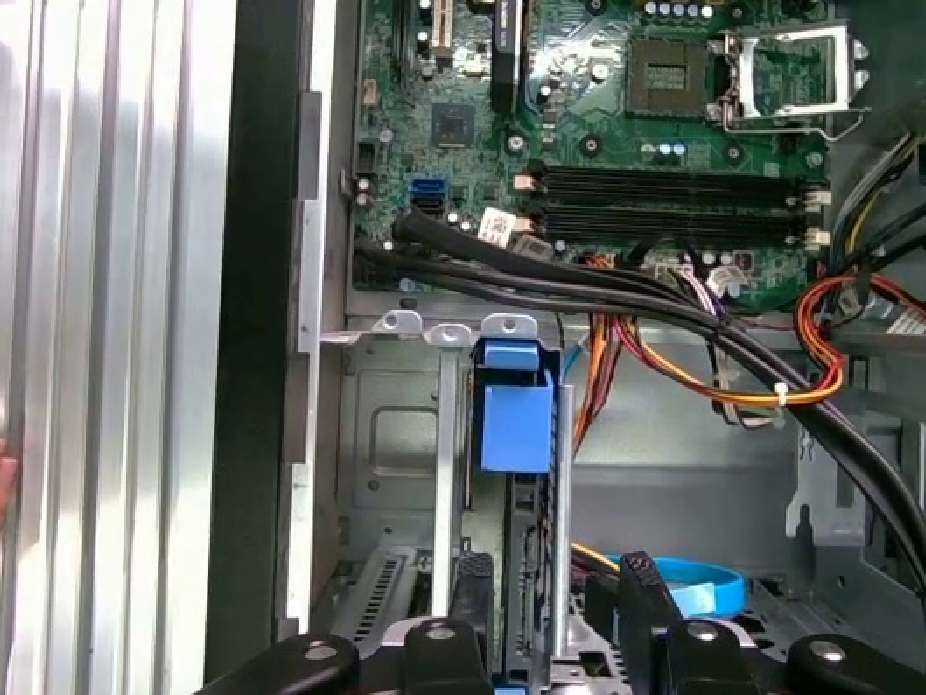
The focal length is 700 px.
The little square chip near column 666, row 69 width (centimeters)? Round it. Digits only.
4
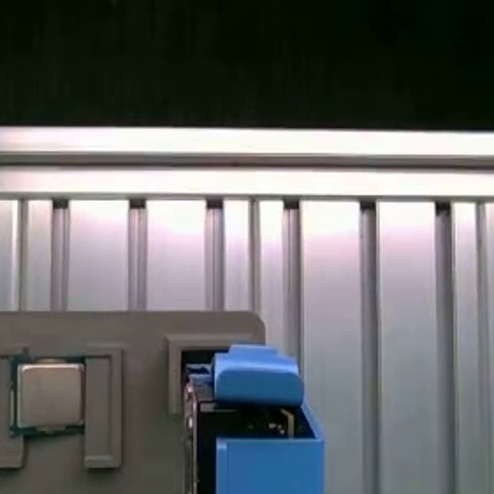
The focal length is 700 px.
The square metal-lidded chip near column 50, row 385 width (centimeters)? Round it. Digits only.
3
